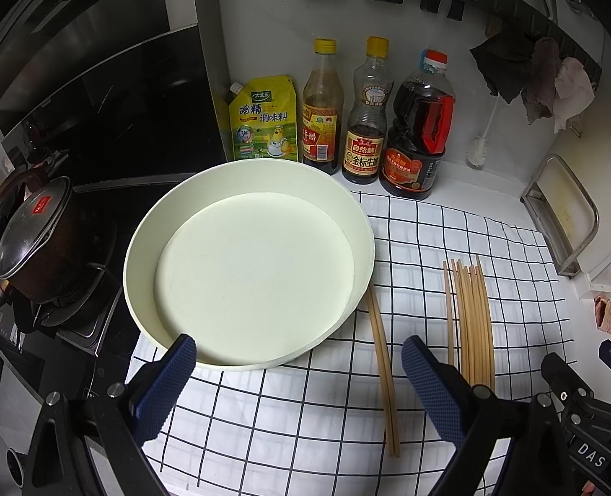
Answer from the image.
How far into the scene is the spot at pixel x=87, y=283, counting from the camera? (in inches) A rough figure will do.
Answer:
10 in
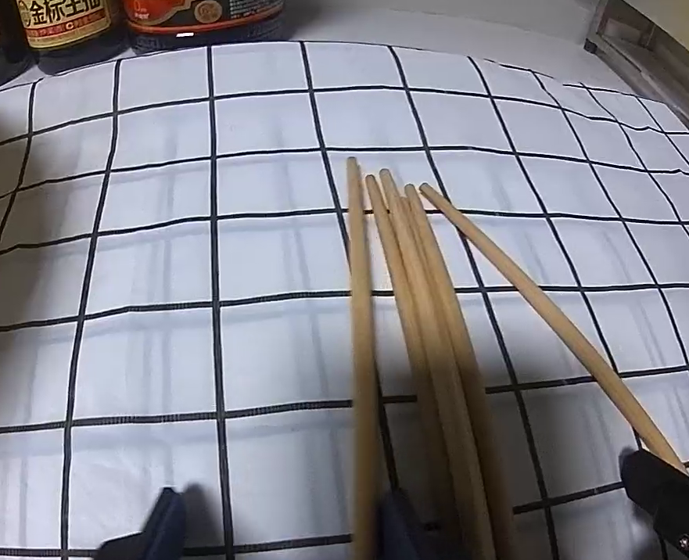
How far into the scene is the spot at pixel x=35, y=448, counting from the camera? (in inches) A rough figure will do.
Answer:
5 in
